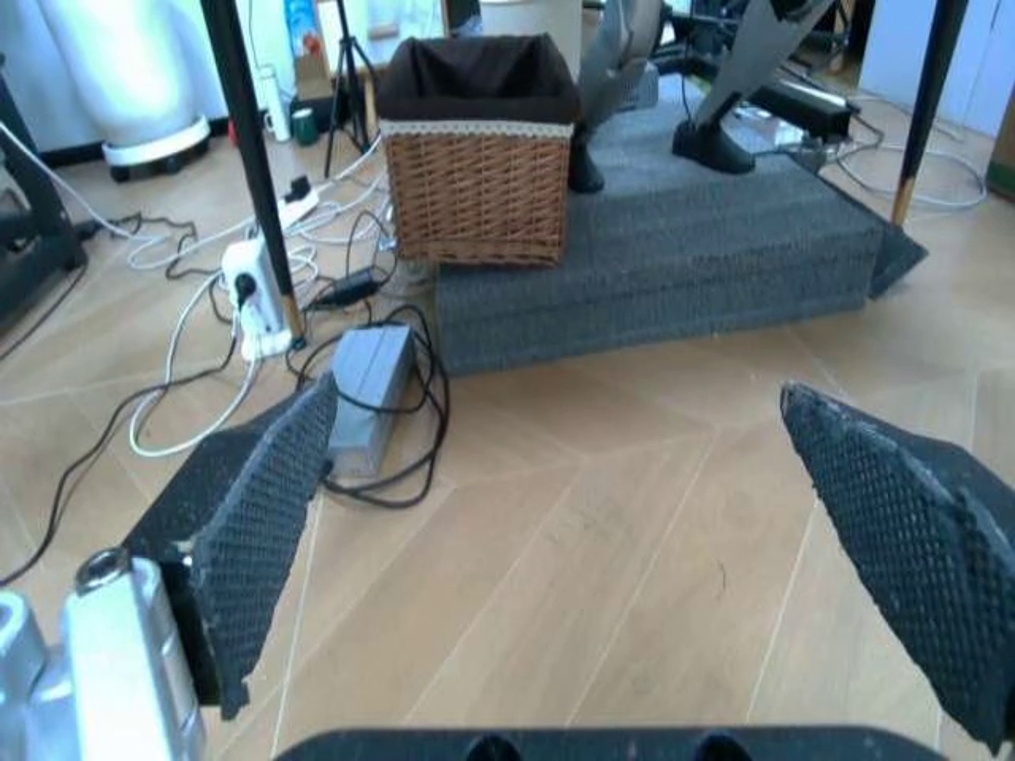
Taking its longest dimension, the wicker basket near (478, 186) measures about 11.4 in.
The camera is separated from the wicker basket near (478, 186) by 33.5 in.
